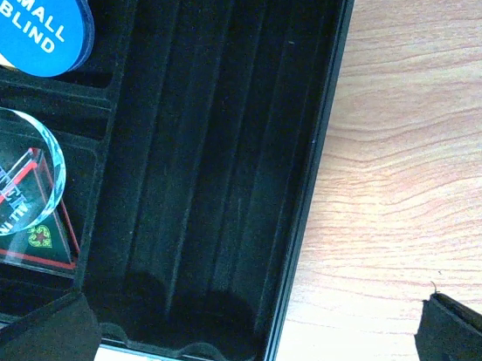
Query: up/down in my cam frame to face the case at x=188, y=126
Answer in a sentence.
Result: As shown by the wrist cam, the gripper reaches the case at x=188, y=126 in aim by moving up.
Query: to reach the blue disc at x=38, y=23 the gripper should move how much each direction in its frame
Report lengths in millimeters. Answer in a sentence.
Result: The arm brings its fingertips to the blue disc at x=38, y=23 by translating the gripper 101 mm left, 74 mm up and 100 mm forward.
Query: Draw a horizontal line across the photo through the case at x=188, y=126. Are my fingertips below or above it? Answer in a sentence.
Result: In the photo, the fingertips are below the case at x=188, y=126.
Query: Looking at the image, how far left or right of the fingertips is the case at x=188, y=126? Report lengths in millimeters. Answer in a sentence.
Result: For the fingers to line up with the case at x=188, y=126, the hand should shift 36 mm left.
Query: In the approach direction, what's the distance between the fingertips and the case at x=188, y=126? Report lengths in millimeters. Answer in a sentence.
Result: The gripper's remaining advance to be level with the case at x=188, y=126 is 102 mm.
